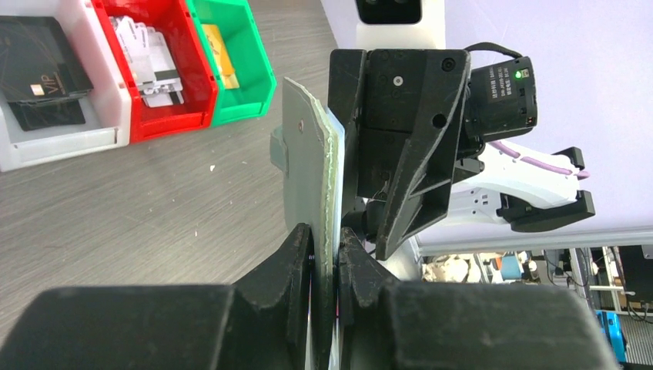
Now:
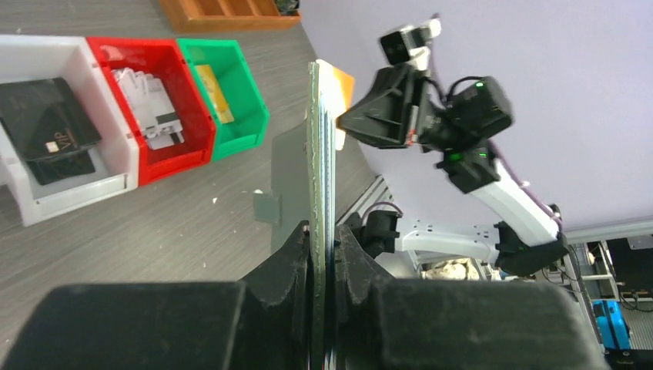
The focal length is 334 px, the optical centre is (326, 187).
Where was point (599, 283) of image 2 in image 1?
[600, 294]
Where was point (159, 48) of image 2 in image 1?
[162, 1]
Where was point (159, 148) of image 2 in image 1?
[157, 106]
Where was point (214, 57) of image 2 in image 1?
[222, 16]
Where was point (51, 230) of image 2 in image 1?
[33, 180]
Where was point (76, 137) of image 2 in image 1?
[65, 83]
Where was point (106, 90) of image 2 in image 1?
[100, 34]
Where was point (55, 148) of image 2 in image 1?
[41, 91]
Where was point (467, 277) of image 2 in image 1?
[469, 273]
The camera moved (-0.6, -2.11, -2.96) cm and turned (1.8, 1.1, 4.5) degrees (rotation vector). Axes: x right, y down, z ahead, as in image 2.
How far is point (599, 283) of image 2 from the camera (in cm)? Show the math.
Same point in image 1: (600, 294)
Lens distortion: small
Without the rotation = (600, 294) rotated by (-1.8, -1.1, -4.5) degrees = (600, 282)
Shift in x = 600 − 599 = 1 px, too small to triangulate
Depth by eye ≈ 407.1 cm
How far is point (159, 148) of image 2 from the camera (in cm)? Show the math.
Same point in image 1: (157, 106)
Lens distortion: small
Without the rotation = (157, 106) rotated by (-1.8, -1.1, -4.5) degrees = (145, 130)
Shift in y = 130 − 148 = -18 px
Pixels from centre = 130 − 187 = -57 px
Depth = (focal length × move down − pixels from centre × move ahead) ÷ shift = (334 × (-2.11) − (-57) × (-2.96)) ÷ (-18) = (-704.74 − 168.72) ÷ (-18) = -873.46 ÷ (-18) = 48.5 cm
